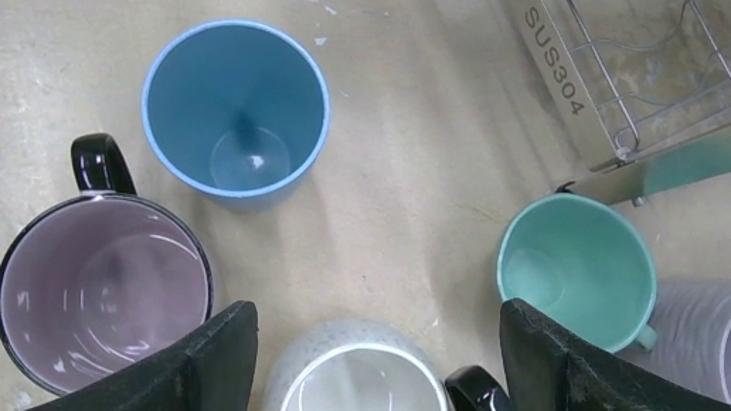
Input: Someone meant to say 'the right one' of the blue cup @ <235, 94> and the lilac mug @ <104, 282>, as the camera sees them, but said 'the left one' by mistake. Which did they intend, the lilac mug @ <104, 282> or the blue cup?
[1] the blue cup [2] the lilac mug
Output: 1
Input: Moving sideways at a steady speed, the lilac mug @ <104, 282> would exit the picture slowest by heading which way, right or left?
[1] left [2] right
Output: 2
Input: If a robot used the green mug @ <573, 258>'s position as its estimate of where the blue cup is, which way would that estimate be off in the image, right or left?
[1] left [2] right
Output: 2
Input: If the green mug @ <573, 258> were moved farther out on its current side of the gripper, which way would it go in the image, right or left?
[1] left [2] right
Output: 2
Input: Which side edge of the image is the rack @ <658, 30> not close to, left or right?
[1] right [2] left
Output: 2
